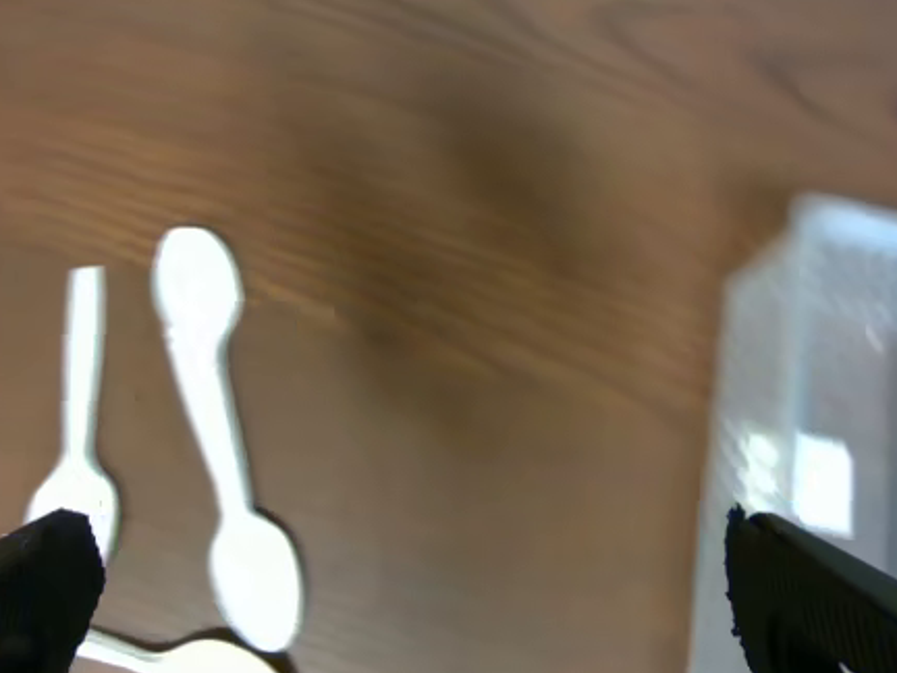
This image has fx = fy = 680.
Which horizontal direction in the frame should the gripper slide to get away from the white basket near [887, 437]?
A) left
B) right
A
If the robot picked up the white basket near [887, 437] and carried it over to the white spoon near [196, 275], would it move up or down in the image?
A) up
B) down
A
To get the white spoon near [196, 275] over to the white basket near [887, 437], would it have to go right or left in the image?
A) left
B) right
B
